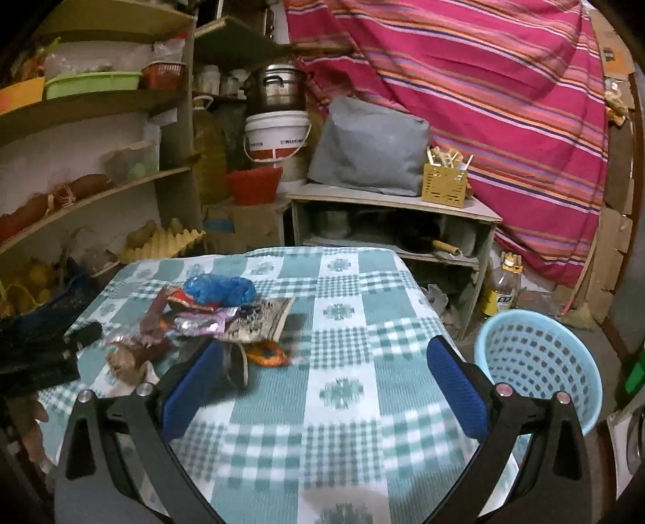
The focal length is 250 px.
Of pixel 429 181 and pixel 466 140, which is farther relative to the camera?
pixel 466 140

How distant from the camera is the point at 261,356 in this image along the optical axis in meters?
0.290

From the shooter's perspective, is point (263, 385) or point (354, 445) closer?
point (354, 445)

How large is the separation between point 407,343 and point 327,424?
15.7cm

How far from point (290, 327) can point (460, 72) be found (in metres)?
1.245

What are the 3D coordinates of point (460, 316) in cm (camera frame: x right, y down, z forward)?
(59.3, 22.6, 94.4)

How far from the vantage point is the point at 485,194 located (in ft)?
3.107

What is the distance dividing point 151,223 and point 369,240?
2.964ft

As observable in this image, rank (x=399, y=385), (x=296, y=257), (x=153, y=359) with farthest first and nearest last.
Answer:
(x=296, y=257)
(x=153, y=359)
(x=399, y=385)

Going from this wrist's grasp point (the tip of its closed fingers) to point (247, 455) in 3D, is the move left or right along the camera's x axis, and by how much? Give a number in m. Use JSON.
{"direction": "left", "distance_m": 0.075}

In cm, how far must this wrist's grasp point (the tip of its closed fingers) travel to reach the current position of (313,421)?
15.3

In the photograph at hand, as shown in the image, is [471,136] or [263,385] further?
[471,136]

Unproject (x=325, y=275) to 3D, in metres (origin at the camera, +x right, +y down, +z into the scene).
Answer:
(0.003, 0.022, 0.487)

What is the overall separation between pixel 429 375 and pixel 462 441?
0.319 feet

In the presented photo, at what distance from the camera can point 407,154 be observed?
76.6 centimetres

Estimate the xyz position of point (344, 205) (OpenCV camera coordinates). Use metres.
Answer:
(0.082, -0.236, 0.979)

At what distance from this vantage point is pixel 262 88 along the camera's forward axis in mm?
832

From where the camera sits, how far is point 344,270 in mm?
503

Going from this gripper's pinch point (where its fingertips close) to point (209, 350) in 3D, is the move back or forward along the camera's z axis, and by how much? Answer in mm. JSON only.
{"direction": "back", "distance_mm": 35}

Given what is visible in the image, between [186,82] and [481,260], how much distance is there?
126.3 cm

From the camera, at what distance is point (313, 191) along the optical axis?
0.892 meters

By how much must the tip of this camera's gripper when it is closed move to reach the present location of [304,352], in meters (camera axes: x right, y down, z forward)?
(-0.026, 0.079, 0.180)

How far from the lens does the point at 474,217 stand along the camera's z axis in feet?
2.272

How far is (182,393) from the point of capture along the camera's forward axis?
67 millimetres

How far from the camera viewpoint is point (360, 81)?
898 mm

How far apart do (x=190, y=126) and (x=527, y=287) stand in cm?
187.7

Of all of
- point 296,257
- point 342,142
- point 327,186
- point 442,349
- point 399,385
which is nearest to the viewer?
point 442,349
